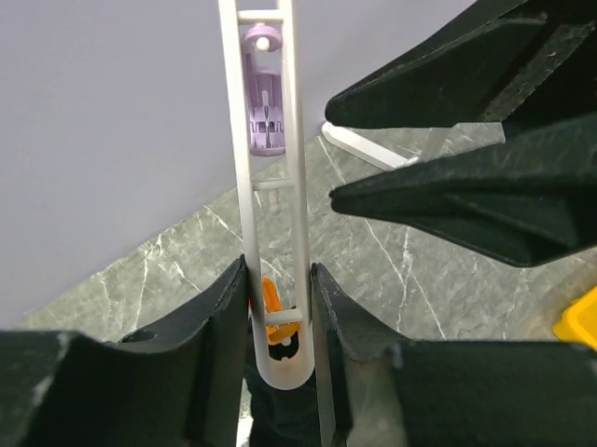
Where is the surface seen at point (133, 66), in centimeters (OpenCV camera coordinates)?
(-17.3, -16.9, 38.3)

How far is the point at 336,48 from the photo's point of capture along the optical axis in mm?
548

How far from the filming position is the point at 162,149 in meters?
0.48

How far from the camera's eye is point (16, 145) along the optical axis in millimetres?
366

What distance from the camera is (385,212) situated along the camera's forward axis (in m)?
0.12

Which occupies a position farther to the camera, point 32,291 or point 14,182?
point 32,291

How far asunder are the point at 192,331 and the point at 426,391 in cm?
5.6

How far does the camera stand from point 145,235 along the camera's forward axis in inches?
22.59

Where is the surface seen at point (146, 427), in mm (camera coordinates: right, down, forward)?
(-25, 33, 59)

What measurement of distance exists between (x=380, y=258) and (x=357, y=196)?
45.9cm

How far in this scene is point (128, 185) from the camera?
0.49 meters

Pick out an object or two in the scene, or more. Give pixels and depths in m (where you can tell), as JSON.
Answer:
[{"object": "purple clip", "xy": [264, 102], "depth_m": 0.124}, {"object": "orange clip", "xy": [270, 307]}]

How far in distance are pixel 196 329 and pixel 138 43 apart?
38.4cm

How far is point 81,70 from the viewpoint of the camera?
0.35 metres

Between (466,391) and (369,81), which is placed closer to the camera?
(466,391)

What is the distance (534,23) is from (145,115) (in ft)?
1.36

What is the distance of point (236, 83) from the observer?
0.12m

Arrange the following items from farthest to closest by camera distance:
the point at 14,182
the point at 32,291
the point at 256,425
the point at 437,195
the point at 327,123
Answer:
the point at 327,123 → the point at 32,291 → the point at 256,425 → the point at 14,182 → the point at 437,195
